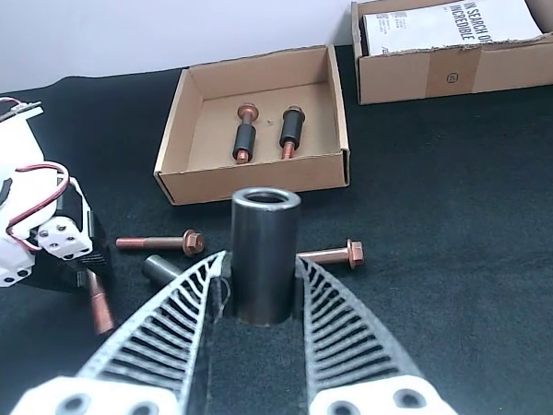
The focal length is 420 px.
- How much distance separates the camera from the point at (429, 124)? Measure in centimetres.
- Approx. 37.5 cm.
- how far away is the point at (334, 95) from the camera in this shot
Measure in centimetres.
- Approx. 36.5 cm.
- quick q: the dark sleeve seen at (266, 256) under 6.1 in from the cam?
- Yes.
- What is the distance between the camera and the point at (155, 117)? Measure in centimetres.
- Approx. 45.2 cm.
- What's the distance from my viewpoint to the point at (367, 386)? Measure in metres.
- Approx. 0.080 m.
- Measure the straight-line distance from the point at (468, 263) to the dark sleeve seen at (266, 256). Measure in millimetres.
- Approx. 210 mm.
